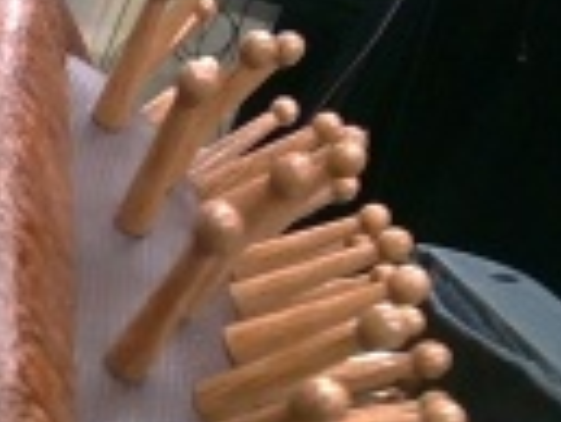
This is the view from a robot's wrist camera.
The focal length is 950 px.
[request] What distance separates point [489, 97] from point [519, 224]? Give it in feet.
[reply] Point [489, 97] and point [519, 224] sit about 0.7 feet from each other.
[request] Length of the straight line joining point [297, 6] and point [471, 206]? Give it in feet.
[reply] As the crow flies, point [297, 6] to point [471, 206] is 1.4 feet.
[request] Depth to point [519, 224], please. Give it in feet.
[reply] The photo places point [519, 224] at a depth of 4.8 feet.
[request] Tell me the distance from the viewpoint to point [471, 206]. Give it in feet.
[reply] Point [471, 206] appears at a camera distance of 5.0 feet.
